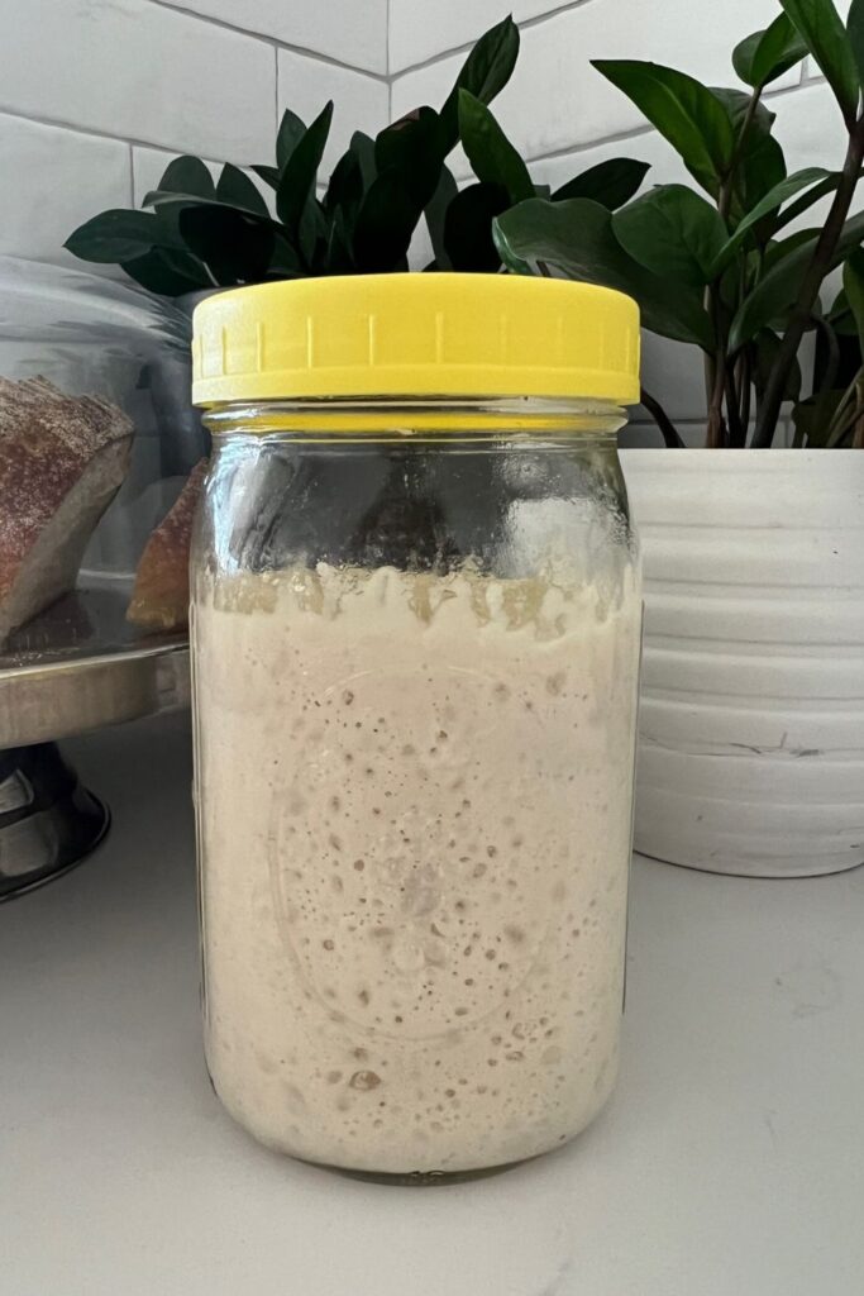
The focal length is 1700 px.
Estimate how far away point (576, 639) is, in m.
0.35
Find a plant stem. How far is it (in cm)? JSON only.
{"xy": [712, 301], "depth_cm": 47.6}
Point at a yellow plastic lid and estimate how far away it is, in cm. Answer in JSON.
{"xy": [418, 339], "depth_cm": 32.6}
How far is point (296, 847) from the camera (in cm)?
34.7
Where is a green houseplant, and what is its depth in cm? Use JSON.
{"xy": [349, 201], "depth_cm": 55.6}
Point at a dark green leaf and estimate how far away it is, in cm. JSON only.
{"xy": [598, 263], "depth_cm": 46.0}
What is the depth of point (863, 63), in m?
0.44
